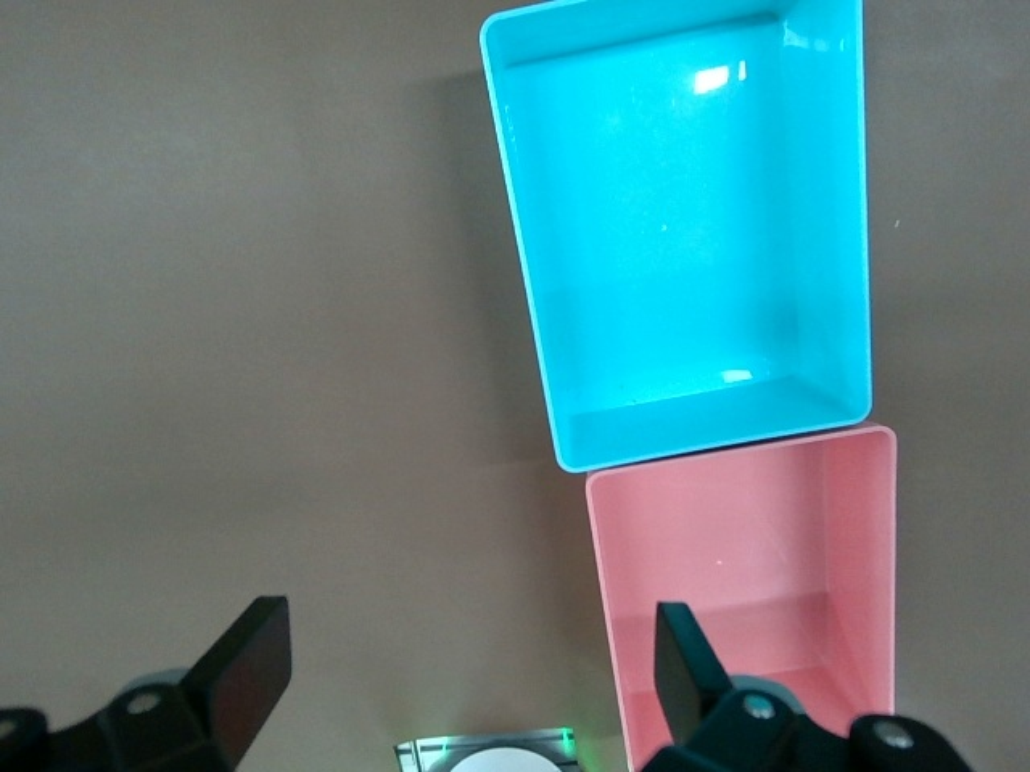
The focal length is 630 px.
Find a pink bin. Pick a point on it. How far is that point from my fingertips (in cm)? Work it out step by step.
Where the fingertips would meet: pixel (478, 615), depth ~ 16.4 cm
Pink bin: pixel (770, 534), depth ~ 60.5 cm
Forward = object depth - fingertip depth = 60.5 - 16.4 = 44.1 cm
Right of the fingertips ~ 25.6 cm
Down from the fingertips ~ 8.3 cm
Straight-line distance = sqrt(forward**2 + right**2 + down**2) = sqrt(44.1**2 + 25.6**2 + 8.3**2) = 51.7 cm
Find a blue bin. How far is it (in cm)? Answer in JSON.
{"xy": [681, 137], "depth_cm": 50.5}
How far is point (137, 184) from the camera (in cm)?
51.4
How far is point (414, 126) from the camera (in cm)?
50.2
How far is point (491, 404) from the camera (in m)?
0.568
